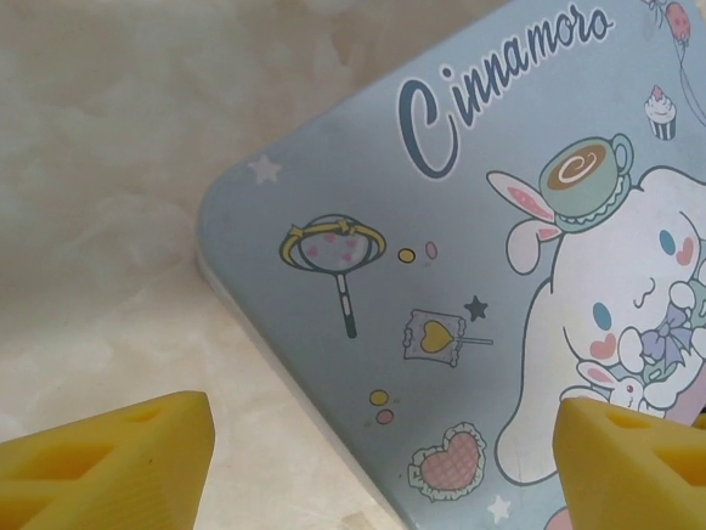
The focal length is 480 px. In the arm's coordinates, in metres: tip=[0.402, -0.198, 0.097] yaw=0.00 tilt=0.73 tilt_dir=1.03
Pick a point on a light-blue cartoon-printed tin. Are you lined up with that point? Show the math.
Light-blue cartoon-printed tin: pixel (527, 223)
Spot straight below the gripper: (371, 413)
Error right in the picture ≈ 0.040 m
Error up in the picture ≈ 0.043 m
Picture right, in the arm's axes = (cos(yaw), sin(yaw)) = (cos(0.00), sin(0.00)) = (1.000, 0.000)
Picture up, in the arm's axes = (-sin(yaw), cos(yaw)) = (0.000, 1.000)
Move = error right × picture right + error up × picture up = 0.040 × (1.000, 0.000) + 0.043 × (0.000, 1.000) = (0.040, 0.043) m
Target = tip + move = (0.402, -0.198) + (0.040, 0.043) = (0.442, -0.155) m
Distance to move = √(0.040² + 0.043²) = 0.059 m
Lined up (within 0.02 m)? 0.059 ≥ 0.02, so no
